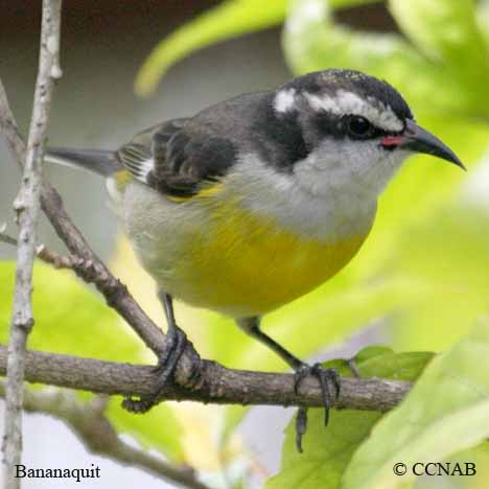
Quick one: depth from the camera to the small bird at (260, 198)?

It's 29.9 centimeters away.

